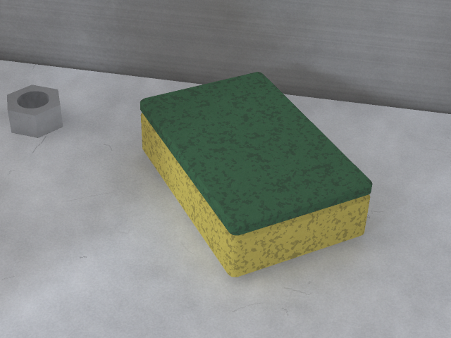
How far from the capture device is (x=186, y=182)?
0.342 m

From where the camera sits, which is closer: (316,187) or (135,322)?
(135,322)

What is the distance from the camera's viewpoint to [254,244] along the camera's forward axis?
0.316 metres

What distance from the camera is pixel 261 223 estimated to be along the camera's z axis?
0.311 m

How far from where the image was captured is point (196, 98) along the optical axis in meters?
0.377

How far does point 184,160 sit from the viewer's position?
1.112 feet

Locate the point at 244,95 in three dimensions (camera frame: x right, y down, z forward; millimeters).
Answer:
(9, -35, 380)

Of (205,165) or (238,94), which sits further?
(238,94)

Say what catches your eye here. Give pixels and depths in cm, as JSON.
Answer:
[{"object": "sponge", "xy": [253, 172], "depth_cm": 33.3}]

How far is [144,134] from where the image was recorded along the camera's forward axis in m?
0.381

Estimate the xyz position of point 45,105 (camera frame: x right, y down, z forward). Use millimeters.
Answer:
(-90, -32, 399)

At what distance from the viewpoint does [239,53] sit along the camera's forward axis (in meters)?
0.435

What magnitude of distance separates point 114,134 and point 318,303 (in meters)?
0.147

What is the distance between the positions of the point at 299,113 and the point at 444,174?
0.077 meters

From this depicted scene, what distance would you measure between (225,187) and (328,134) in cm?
10.1

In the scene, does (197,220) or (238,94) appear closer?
(197,220)

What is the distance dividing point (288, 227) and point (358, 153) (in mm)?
91

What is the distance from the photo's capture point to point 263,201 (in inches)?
12.51
